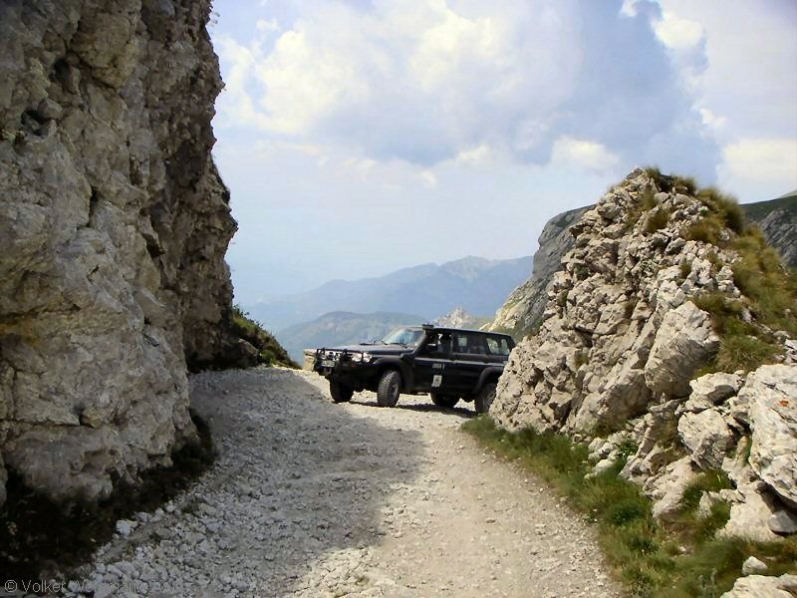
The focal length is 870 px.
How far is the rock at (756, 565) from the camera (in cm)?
525.0
